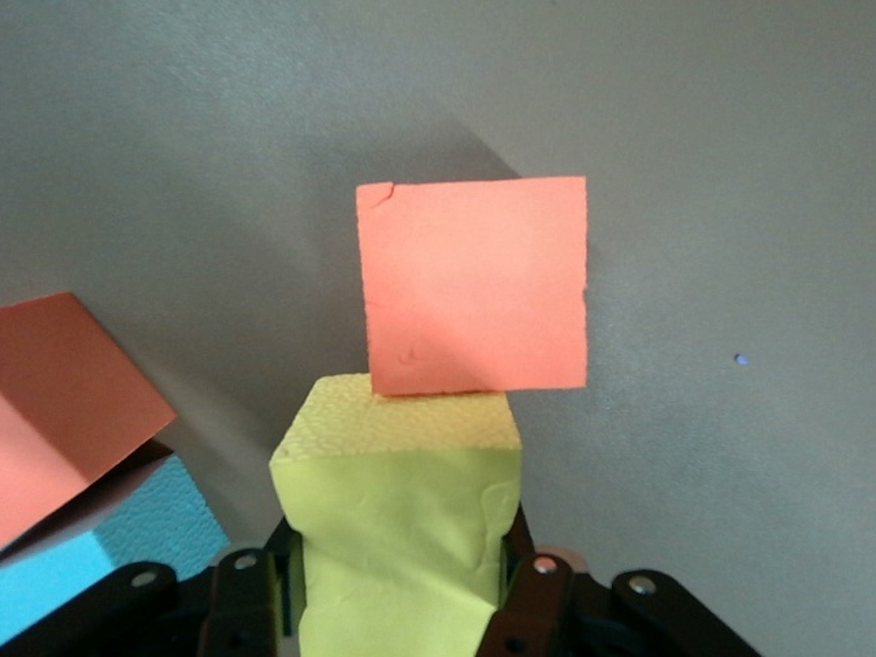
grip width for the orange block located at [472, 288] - 0.062 metres
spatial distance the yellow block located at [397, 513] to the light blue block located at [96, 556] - 0.104 metres
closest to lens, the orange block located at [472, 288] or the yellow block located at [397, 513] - the yellow block
